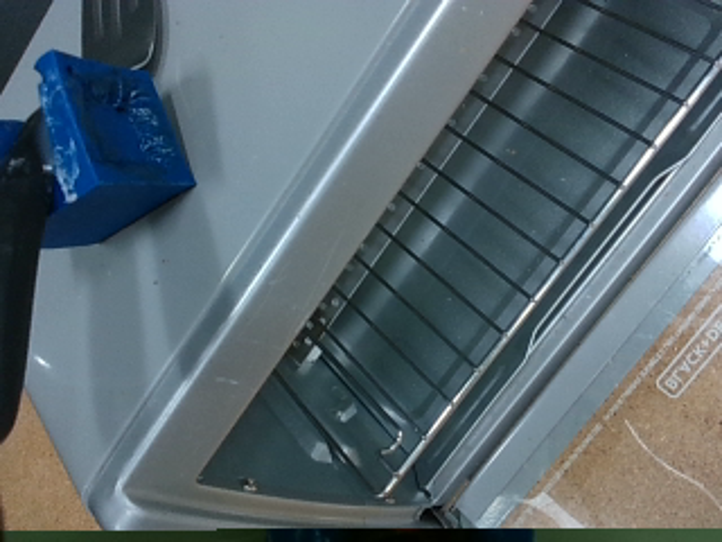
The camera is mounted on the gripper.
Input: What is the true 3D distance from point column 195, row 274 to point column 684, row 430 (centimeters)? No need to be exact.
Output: My estimate is 27 cm.
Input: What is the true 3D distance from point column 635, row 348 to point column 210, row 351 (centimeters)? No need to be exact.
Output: My estimate is 20 cm.
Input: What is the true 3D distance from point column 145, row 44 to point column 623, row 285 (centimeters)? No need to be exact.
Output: My estimate is 22 cm.
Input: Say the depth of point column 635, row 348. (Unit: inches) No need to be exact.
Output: 12 in.
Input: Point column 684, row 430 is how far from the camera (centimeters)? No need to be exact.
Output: 35 cm.
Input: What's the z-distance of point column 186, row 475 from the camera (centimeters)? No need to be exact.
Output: I'd say 22 cm.
